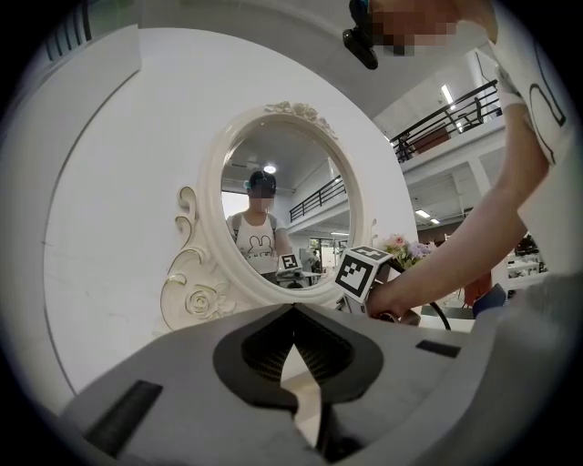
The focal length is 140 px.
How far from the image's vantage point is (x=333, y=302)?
1.137ft

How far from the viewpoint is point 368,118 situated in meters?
0.909

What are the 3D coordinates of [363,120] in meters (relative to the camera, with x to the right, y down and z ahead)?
(0.537, -0.868, 0.802)

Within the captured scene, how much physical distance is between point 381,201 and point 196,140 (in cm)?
76.0

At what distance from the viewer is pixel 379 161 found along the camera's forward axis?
707 millimetres

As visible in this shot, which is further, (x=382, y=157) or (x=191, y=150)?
(x=382, y=157)

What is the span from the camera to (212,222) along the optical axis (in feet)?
0.821

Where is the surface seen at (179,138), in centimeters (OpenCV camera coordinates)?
(-31.4, -26.6, 27.2)

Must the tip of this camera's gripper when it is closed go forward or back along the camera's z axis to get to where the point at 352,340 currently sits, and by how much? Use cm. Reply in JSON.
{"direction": "back", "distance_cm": 5.6}

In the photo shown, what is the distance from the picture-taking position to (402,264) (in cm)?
46.0

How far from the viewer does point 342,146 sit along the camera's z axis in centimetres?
49.4

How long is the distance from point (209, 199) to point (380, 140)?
127.7 cm

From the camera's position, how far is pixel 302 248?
1.260ft

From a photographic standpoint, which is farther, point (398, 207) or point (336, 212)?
point (398, 207)

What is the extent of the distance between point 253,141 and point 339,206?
366 millimetres

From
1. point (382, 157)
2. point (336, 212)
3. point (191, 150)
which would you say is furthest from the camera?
point (382, 157)

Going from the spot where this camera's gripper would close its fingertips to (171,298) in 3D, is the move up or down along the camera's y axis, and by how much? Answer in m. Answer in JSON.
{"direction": "down", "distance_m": 0.070}

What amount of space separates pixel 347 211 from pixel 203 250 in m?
0.482

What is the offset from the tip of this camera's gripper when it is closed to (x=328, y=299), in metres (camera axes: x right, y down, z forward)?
(0.087, 0.122, 0.228)

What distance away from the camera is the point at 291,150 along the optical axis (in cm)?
43.9

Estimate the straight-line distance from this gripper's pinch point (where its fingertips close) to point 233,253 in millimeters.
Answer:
194

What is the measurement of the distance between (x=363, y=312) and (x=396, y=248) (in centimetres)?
42.6

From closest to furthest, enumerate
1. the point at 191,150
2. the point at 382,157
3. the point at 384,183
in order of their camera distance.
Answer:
the point at 191,150, the point at 384,183, the point at 382,157

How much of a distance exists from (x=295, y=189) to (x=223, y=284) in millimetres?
328

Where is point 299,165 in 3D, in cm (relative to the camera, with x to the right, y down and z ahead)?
(2.3, -23.8, 44.4)

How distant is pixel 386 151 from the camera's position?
87.3 centimetres
